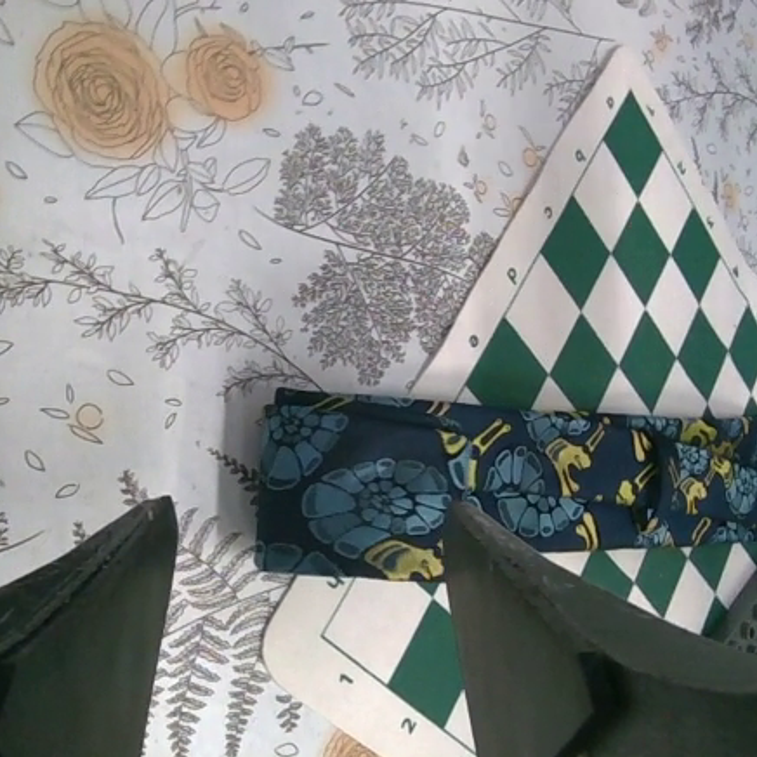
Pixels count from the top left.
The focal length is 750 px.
the depth at the green-and-white chequered board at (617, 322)? [cm] Number only.
35.2
How far is the green-and-white chequered board laterally from where the fingertips are? [cm]
right: 14.4
what's the side-to-side gap from the fingers to the navy floral-print fabric necktie
[cm]
right: 12.3
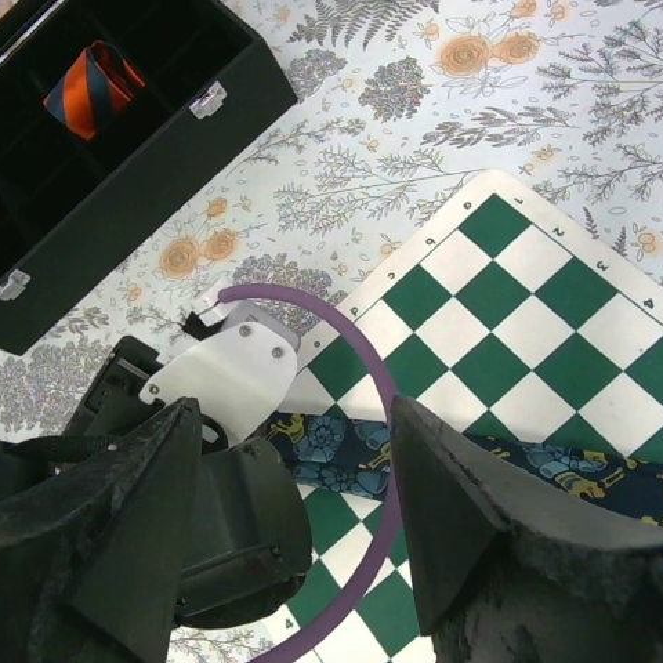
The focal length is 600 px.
the depth at the chequered board at (529, 334)? [cm] Number only.
38.9
How far is the chequered board at (529, 334) laterally from where the fingertips are? [cm]
right: 15.2
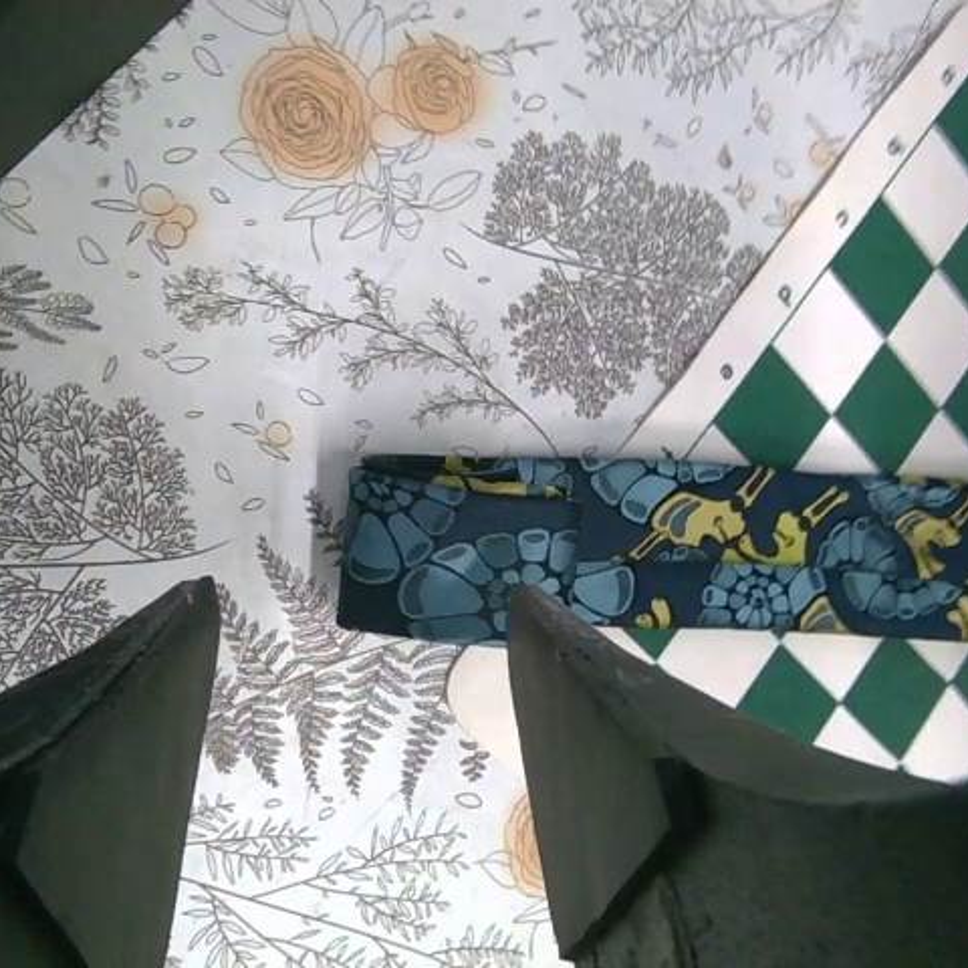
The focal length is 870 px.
the depth at the dark navy floral fabric necktie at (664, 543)? [cm] Number only.
27.4
How far is the dark navy floral fabric necktie laterally from where the fingertips are? [cm]
right: 9.5
